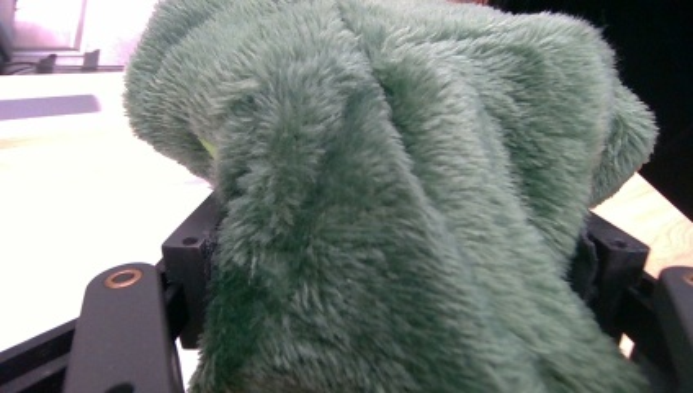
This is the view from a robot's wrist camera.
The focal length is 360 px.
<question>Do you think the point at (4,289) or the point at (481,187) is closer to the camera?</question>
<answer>The point at (481,187)</answer>
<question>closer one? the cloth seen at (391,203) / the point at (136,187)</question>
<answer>The cloth seen at (391,203)</answer>
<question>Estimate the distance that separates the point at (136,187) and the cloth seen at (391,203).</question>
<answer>26.6 cm</answer>
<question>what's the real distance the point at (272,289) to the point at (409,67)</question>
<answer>4.7 cm</answer>
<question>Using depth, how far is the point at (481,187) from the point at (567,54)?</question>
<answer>3.1 cm</answer>
